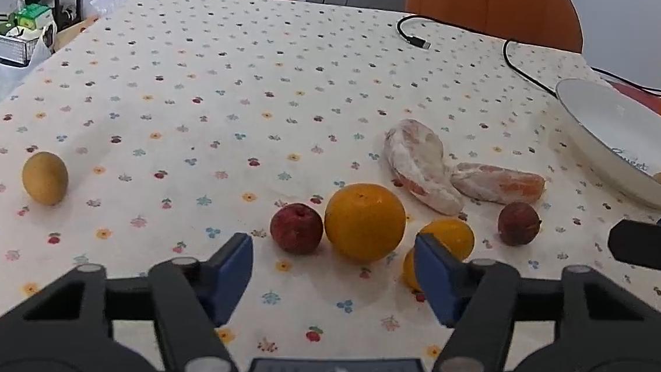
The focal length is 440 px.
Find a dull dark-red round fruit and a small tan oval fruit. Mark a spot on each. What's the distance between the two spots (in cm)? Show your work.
Dull dark-red round fruit: at (297, 228), depth ≈ 20.2 cm
Small tan oval fruit: at (45, 178), depth ≈ 18.5 cm
Difference across the image ≈ 13.2 cm
Depth difference = 20.2 − 18.5 = 1.7 cm
Distance = √(difference across the image² + depth difference²) = √(13.2² + 1.7²) = 13.3 cm
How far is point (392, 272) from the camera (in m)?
0.21
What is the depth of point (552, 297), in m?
0.09
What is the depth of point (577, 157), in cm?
36.0
